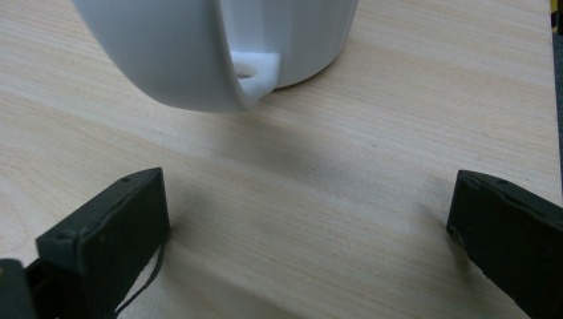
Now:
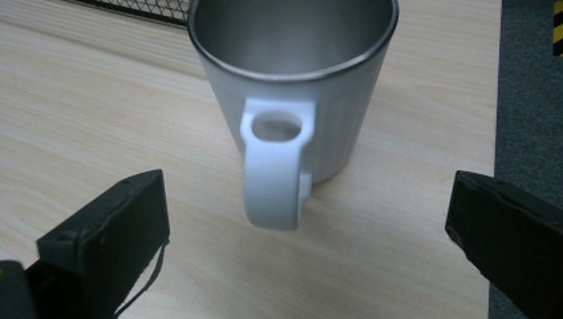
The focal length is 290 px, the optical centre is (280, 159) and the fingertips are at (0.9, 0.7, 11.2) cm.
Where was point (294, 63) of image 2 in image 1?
out of view
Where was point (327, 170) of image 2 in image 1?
[305, 68]
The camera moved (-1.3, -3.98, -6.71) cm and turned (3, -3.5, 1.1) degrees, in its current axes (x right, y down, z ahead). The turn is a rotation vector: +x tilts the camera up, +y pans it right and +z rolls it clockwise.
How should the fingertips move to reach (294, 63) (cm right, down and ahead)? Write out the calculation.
In image 1: out of view, so can't triangulate
Depth by eye ~ 17.9 cm
Right of the camera = (x - centre x) * depth / focal length = (294 - 280) * 17.9 / 290 = 0.9 cm
Down from the camera = (y - centre y) * depth / focal length = (63 - 159) * 17.9 / 290 = -5.9 cm
Offset = (right, down, depth) - fingertips = (0.9, -5.9, 17.9) - (0.9, 0.7, 11.2) = (0.0, -6.6, 6.7) cm
Is that point where the fingertips would close? no
